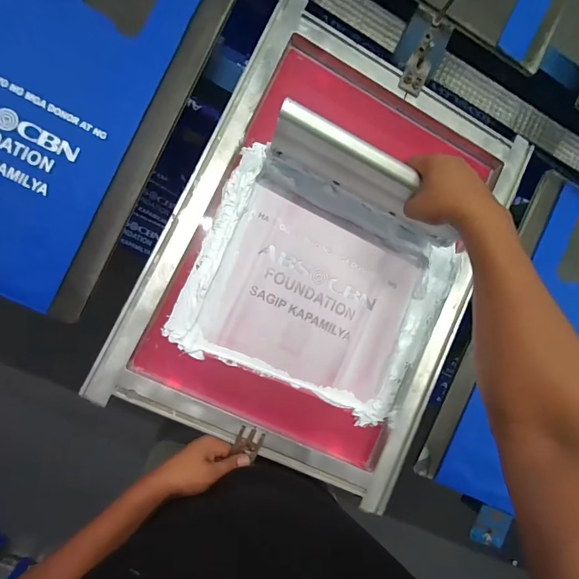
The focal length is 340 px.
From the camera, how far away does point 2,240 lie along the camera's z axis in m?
0.493

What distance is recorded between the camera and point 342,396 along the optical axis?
523mm

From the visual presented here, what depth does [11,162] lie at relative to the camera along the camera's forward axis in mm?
502

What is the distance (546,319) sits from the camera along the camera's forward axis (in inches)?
12.62

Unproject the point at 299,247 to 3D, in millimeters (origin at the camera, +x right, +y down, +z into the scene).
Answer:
(16, -62, 552)

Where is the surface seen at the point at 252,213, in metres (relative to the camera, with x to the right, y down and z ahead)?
(-0.059, -0.113, 0.541)

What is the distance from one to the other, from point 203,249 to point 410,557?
2.605 ft

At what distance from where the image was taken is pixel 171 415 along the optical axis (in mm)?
459

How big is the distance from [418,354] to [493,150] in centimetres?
36.6

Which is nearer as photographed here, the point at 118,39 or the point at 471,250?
the point at 471,250

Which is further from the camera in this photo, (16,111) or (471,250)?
(16,111)

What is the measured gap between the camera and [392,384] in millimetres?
548

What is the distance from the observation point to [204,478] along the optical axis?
412 mm

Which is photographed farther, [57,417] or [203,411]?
[57,417]

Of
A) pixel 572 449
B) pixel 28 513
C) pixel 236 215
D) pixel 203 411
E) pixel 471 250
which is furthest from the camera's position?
pixel 28 513

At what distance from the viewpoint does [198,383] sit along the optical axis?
49.5cm

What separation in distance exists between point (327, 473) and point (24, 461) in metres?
1.606

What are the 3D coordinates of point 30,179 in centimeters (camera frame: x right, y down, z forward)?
(-37.7, -15.5, 50.4)

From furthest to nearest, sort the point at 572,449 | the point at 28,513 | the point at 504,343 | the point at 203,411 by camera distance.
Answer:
the point at 28,513 > the point at 203,411 > the point at 504,343 > the point at 572,449

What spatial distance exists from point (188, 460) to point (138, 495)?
0.069 metres

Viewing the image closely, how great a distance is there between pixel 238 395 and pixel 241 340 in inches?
3.49

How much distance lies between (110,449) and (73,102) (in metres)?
1.444

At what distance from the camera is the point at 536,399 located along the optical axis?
0.964 feet
